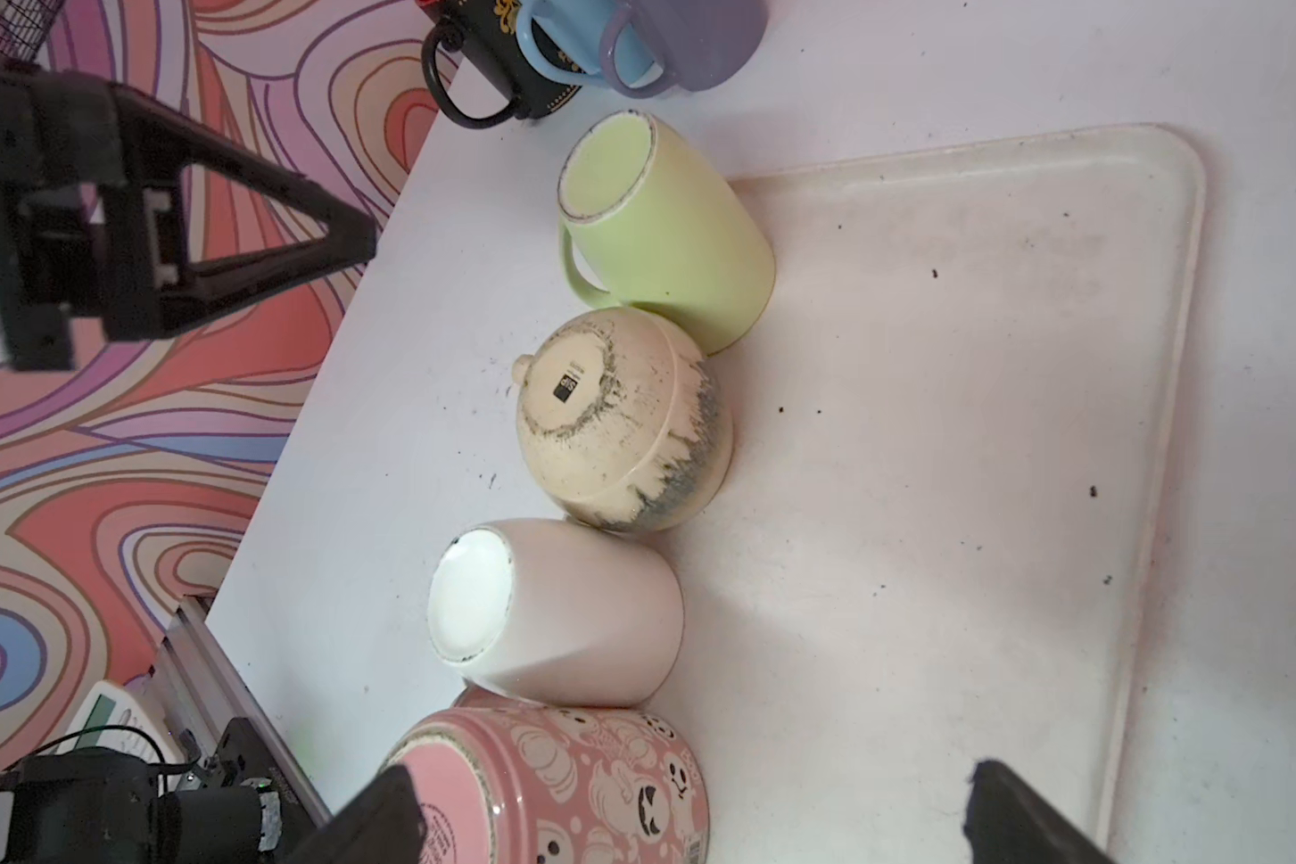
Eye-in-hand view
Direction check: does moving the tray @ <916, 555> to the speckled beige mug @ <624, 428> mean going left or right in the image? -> left
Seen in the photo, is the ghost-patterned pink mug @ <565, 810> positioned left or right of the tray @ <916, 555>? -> left
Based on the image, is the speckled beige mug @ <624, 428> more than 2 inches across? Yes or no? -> yes
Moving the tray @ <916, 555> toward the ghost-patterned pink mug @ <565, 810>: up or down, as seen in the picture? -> down
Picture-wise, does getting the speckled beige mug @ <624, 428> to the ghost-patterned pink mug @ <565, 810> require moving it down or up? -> down
